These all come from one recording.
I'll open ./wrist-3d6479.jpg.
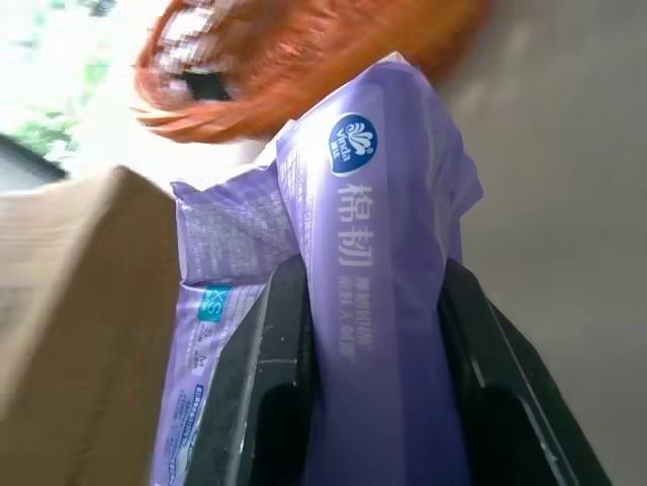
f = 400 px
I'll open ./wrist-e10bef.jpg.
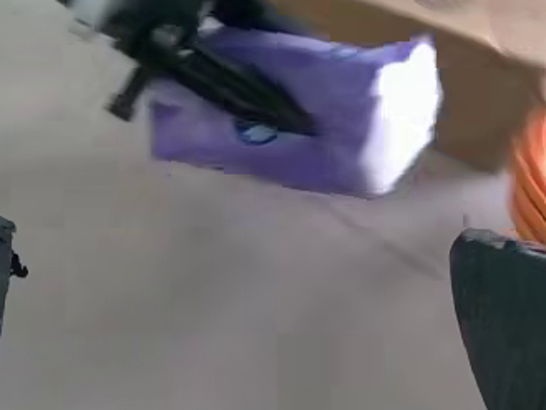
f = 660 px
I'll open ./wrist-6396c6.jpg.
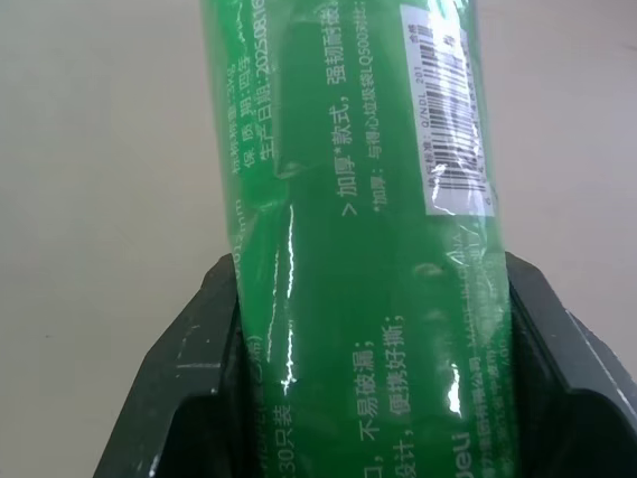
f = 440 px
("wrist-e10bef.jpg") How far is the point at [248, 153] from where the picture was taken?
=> 0.274 metres
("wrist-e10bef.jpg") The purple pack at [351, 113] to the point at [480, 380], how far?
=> 0.164 metres
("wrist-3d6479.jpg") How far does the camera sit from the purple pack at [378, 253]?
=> 0.066 metres
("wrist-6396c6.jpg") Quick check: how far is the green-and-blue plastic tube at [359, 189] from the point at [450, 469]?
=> 0.040 metres
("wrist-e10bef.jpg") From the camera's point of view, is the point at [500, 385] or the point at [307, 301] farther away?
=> The point at [307, 301]
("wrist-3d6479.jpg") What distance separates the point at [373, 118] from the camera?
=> 0.074 metres
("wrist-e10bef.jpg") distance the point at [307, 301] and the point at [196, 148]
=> 0.094 metres
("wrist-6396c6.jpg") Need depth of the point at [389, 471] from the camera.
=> 0.058 metres
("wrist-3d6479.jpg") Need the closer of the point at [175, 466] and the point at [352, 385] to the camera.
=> The point at [352, 385]
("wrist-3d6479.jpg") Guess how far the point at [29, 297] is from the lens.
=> 0.195 metres
